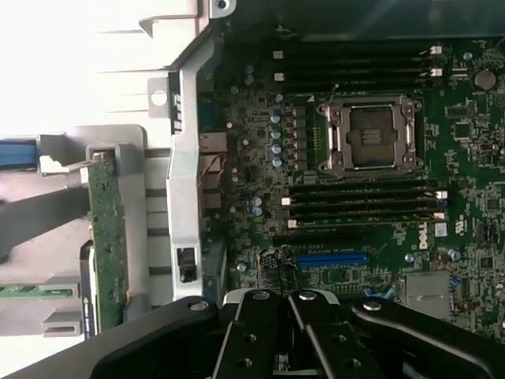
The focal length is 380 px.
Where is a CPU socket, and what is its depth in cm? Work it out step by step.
Location: (371, 130)
Opposite edges: (328, 138), (414, 136)
Size in pixels = √((414 − 328)² + (138 − 136)²) = 86 px
Physical size ≈ 8.3 cm
Depth = focal length × physical size ÷ size in pixels = 380 × 8.3 ÷ 86 = 36.7 cm
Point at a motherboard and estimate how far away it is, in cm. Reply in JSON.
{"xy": [357, 158], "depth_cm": 35.9}
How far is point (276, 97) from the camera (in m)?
0.354
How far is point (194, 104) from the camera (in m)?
0.223
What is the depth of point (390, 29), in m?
0.327
